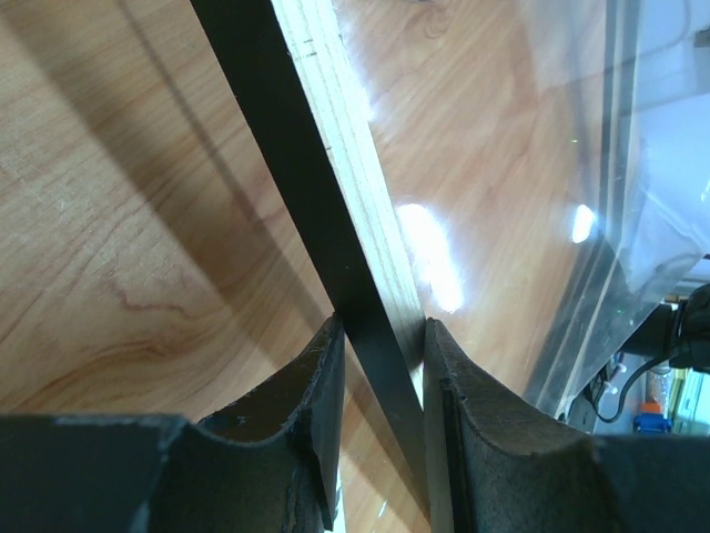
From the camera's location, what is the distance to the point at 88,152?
11.2 cm

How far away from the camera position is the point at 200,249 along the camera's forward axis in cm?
13.6

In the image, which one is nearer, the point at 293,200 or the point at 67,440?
the point at 67,440

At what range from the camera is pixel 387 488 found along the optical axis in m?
0.219

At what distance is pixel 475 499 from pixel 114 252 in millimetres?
99

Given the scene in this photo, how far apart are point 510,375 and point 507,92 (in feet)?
0.614

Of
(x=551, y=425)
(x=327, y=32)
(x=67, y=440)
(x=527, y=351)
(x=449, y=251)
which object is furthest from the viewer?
(x=527, y=351)

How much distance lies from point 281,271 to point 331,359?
0.184 ft

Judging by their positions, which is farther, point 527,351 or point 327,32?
point 527,351

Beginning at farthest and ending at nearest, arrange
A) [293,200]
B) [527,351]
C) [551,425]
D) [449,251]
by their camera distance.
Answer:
[527,351] > [449,251] > [293,200] > [551,425]

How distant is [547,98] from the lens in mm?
334

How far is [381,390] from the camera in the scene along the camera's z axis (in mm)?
155

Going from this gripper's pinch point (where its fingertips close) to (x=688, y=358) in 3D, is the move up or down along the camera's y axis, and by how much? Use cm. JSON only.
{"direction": "down", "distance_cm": 7.6}

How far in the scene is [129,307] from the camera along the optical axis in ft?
0.401

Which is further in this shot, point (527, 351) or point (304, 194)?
point (527, 351)

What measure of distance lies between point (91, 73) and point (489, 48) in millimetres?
214

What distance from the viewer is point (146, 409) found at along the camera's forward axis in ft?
0.420

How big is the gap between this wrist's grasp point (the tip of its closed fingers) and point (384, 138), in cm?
8.4

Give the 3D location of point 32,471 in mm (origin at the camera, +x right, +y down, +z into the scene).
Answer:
(-21, 14, 33)

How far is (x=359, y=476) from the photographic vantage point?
0.202m

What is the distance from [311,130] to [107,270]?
0.198ft

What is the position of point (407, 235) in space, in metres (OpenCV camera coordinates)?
(0.024, -0.014, 0.213)

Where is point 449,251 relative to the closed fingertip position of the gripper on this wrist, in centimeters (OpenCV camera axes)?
(3.9, -2.7, 9.5)

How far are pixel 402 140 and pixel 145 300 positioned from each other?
12.4 centimetres

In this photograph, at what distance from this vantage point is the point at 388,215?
12.0 cm

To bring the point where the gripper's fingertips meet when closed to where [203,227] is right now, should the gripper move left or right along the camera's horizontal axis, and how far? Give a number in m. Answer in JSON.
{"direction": "left", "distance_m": 0.051}

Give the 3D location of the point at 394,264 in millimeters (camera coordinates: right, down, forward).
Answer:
(11, 0, 125)
